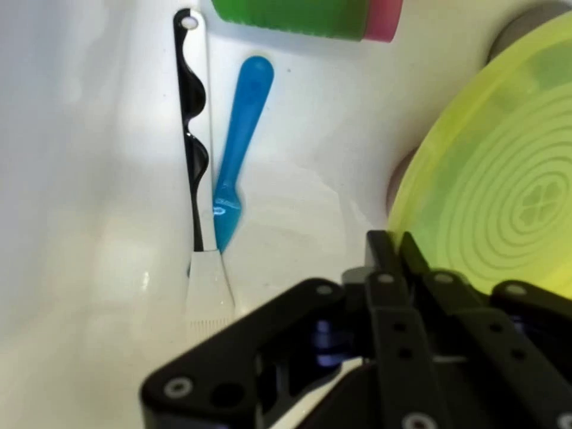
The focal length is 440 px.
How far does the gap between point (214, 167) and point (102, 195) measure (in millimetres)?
81

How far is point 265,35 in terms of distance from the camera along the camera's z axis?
28.7cm

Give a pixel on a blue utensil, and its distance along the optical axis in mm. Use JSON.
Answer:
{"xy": [244, 120], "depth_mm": 304}

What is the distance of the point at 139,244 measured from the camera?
0.330 metres

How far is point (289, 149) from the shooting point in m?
0.316

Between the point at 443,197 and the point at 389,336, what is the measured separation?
0.095 meters

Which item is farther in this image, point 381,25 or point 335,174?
point 335,174

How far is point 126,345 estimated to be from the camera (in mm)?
359

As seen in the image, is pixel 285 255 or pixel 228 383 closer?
pixel 228 383

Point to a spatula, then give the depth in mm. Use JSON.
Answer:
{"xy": [198, 148], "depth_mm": 306}

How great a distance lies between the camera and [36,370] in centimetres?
36.0

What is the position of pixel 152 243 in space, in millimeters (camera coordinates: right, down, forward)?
(-99, 22, 330)

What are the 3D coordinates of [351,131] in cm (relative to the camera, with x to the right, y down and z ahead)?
(4.8, -6.0, 31.5)

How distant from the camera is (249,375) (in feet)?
0.299

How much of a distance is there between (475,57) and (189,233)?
241 millimetres

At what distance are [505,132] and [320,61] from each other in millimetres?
163

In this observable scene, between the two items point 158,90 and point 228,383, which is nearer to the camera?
point 228,383

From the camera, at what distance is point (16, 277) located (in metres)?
0.330

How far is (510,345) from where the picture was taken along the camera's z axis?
8.9 cm
